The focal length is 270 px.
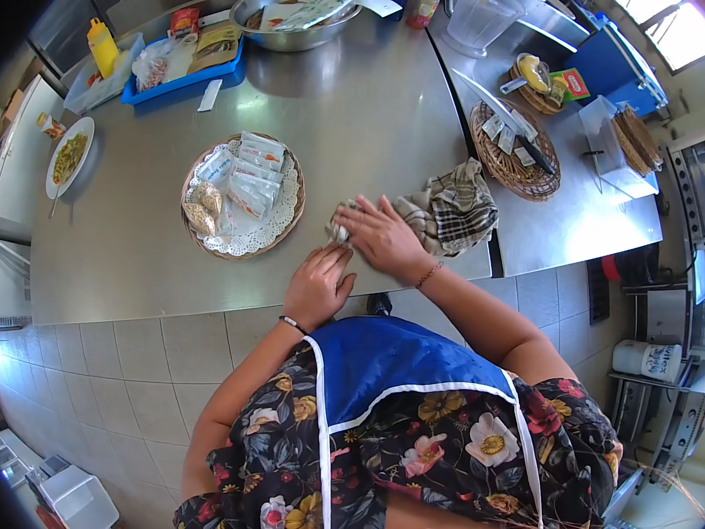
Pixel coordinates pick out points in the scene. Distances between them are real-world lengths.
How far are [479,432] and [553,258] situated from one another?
513mm

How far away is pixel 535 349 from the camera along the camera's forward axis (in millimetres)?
282

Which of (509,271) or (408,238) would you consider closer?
(408,238)

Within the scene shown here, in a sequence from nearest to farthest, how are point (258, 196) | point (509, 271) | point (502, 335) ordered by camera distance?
1. point (502, 335)
2. point (258, 196)
3. point (509, 271)

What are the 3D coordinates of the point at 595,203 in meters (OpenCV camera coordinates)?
(0.722, -0.194, 0.554)

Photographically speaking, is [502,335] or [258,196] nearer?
[502,335]

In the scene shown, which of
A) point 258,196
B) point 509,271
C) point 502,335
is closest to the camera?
point 502,335

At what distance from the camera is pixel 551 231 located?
50.4 cm

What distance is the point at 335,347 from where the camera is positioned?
0.30 meters

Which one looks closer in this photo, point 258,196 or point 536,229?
point 258,196

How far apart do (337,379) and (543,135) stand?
0.68 meters

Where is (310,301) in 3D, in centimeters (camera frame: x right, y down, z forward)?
(-6.0, 5.2, 38.2)

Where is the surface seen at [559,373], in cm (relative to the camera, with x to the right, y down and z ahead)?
(25.3, 13.3, 24.3)

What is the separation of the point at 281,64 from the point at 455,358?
718mm

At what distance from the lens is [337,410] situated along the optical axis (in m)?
0.21

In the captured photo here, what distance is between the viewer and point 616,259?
4.136 feet

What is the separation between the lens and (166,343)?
1.18 metres

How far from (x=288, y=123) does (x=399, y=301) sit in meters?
1.27

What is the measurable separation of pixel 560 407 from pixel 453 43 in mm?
858

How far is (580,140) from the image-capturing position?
0.59 m

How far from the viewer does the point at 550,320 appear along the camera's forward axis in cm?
141.7

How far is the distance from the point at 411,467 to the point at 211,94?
26.56 inches

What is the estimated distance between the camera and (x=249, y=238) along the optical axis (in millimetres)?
406
